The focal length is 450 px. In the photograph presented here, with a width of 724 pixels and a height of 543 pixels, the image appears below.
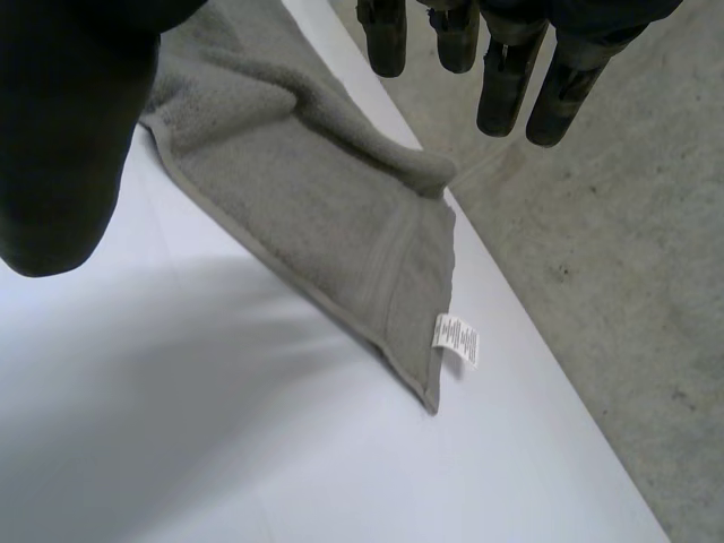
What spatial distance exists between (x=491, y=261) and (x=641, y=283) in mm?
196

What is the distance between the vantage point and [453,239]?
581 mm

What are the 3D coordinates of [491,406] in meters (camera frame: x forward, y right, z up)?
(0.414, 0.124, -0.129)

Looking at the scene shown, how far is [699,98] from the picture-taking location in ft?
1.764

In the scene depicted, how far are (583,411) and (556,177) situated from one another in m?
0.324

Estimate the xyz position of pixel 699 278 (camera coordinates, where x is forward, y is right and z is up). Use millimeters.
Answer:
(537, 416, -13)

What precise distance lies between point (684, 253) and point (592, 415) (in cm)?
24.2

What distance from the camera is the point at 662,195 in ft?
1.837

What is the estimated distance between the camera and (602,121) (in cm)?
59.9

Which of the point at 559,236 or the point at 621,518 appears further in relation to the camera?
the point at 559,236

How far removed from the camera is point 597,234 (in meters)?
0.603

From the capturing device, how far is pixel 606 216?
1.957 ft

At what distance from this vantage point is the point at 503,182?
0.678 m

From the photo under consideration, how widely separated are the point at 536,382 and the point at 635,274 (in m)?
0.204

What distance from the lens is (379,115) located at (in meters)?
0.681

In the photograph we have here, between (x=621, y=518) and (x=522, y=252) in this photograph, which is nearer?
(x=621, y=518)

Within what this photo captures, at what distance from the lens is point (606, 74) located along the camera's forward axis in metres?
0.595

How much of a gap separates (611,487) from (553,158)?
0.430 meters

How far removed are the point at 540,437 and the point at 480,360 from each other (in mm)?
102

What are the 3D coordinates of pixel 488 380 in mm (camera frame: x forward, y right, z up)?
(436, 127, -111)
